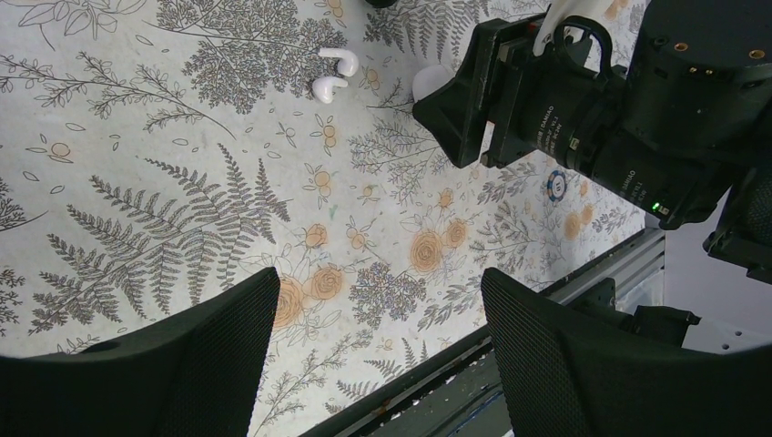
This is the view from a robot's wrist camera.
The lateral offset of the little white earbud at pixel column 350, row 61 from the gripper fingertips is 0.03 m to the left.
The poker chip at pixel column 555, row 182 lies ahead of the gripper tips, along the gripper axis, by 0.27 m.
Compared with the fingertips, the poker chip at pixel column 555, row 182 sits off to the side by 0.21 m to the right.
